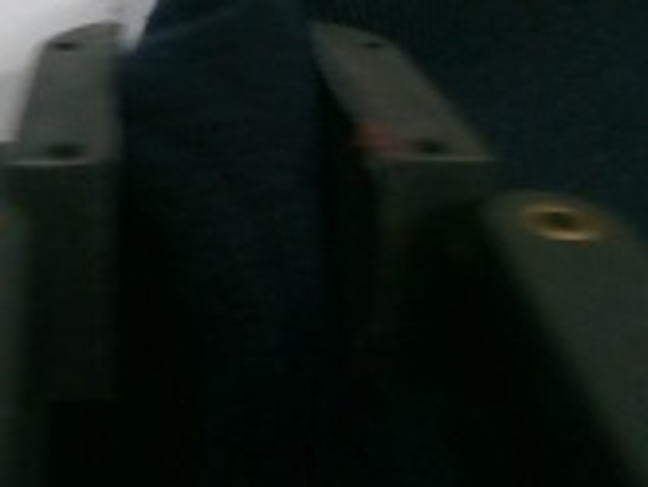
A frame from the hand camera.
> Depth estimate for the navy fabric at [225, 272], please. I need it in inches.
Approx. 3.2in
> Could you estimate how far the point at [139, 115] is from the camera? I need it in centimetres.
Approx. 8.6cm
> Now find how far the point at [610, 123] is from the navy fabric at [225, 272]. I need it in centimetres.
Approx. 7.2cm
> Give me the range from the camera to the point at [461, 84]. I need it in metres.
Approx. 0.122m
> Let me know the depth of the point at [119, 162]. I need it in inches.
Approx. 3.3in
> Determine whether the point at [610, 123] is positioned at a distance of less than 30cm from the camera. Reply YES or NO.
YES
